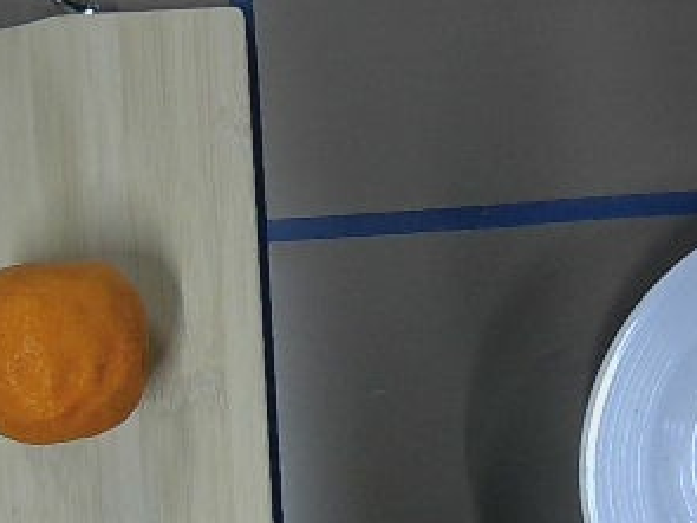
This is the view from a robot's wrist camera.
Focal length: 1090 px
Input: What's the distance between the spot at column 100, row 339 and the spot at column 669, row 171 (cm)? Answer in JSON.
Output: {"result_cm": 25.7}
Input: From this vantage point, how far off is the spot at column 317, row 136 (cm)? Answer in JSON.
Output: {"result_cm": 48.1}
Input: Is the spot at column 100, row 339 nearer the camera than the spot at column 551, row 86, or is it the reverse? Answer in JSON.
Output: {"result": "spot at column 100, row 339"}
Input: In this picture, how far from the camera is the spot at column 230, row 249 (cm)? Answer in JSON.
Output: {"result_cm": 47.7}
